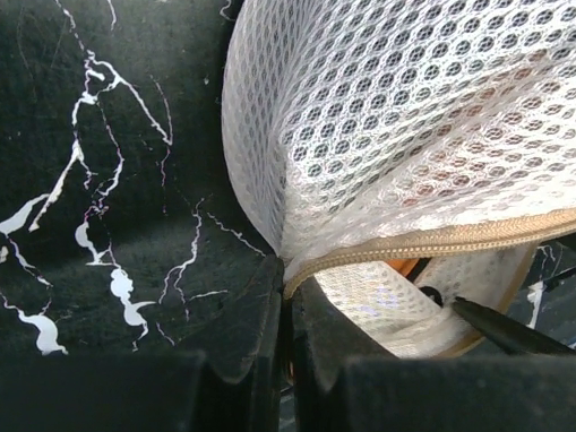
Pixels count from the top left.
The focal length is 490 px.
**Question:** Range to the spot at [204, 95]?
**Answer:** approx. 18.2 cm

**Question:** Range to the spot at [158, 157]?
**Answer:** approx. 18.4 cm

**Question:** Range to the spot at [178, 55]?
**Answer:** approx. 17.2 cm

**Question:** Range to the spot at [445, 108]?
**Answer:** approx. 11.2 cm

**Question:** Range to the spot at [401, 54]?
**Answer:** approx. 11.6 cm

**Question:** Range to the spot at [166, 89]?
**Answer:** approx. 17.6 cm

